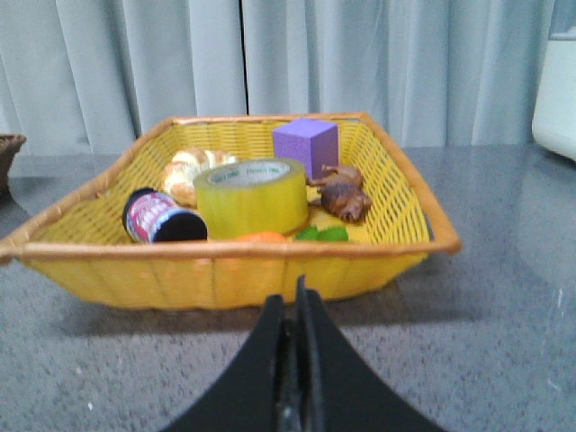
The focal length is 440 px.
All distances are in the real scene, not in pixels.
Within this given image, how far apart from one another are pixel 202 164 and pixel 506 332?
1.150ft

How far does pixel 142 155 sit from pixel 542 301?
0.42m

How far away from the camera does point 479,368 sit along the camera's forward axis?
0.26 meters

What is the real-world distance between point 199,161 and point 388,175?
8.47 inches

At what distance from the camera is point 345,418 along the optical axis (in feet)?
0.21

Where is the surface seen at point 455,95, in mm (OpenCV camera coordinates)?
(278, -179, 728)

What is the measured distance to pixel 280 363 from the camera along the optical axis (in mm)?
83

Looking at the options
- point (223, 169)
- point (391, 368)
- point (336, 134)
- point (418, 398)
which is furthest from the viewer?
point (336, 134)

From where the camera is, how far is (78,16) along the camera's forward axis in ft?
2.30

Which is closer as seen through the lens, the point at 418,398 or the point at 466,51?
the point at 418,398

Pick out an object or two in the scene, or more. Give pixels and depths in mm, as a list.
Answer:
- yellow basket [224, 274]: 279 mm
- tape [250, 194]: 392 mm

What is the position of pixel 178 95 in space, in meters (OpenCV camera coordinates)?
(-0.182, -0.187, 0.759)

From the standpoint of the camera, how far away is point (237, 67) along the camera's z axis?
0.72 meters

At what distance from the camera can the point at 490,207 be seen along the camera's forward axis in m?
0.48

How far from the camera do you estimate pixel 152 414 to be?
234 mm

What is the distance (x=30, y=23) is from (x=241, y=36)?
339 millimetres

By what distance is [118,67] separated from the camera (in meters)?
0.74

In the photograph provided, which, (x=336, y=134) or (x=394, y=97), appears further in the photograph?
(x=394, y=97)
